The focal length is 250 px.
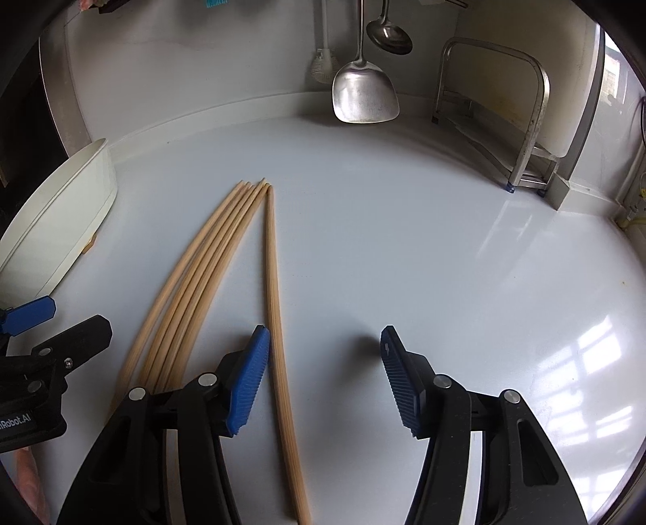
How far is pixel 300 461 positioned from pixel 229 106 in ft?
1.47

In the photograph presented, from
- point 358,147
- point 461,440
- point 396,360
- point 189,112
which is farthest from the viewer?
point 189,112

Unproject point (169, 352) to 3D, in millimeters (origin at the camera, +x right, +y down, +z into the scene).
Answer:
(-88, 44, 117)

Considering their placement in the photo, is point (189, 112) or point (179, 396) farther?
point (189, 112)

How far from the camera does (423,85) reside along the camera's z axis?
12.05 inches

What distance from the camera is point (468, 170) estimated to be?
237 mm

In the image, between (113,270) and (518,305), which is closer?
(518,305)

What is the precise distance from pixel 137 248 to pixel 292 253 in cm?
14.6

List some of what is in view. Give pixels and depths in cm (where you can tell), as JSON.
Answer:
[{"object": "ladle", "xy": [390, 39]}, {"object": "brush", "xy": [323, 64], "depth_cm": 27.2}, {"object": "metal rack", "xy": [525, 120]}, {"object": "metal spatula", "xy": [363, 93], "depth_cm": 26.1}]

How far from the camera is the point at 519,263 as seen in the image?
0.505 feet

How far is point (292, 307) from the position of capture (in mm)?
140

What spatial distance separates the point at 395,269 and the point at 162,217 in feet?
0.69

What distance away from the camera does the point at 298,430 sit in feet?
0.33

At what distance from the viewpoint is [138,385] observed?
0.10 metres

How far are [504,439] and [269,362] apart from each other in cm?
11.0

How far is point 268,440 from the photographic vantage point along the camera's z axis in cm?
9.6

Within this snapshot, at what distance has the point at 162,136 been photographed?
0.32m

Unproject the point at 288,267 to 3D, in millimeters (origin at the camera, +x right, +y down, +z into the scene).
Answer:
(-23, -5, 157)
